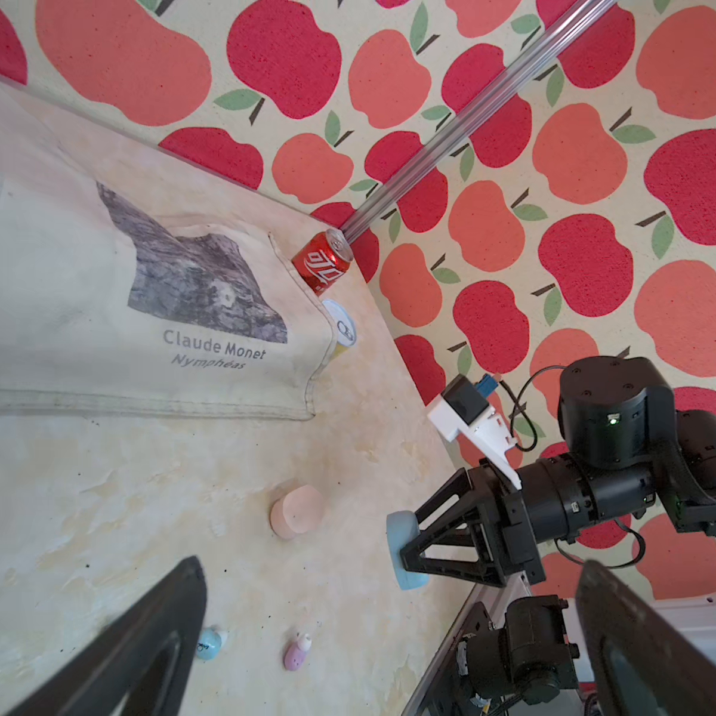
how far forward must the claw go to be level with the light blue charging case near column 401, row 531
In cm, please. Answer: around 16.3 centimetres
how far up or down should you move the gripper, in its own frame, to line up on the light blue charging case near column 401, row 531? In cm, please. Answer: 17.9 centimetres down
